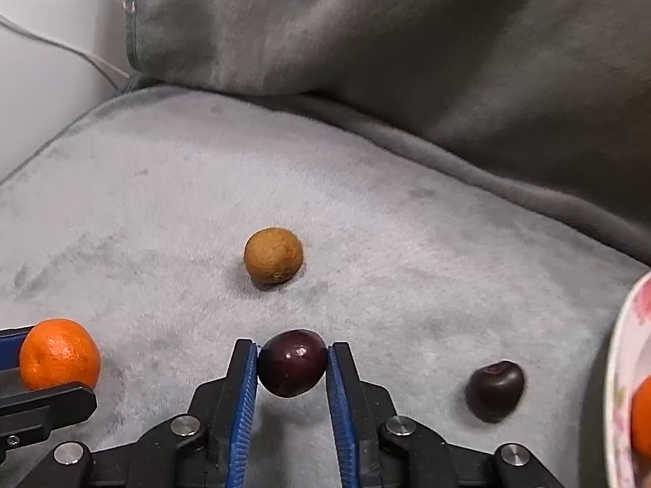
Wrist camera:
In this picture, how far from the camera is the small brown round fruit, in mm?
174 mm

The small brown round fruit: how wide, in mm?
29 mm

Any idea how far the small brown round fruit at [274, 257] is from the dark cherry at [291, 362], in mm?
70 mm

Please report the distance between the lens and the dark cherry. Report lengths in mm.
112 mm

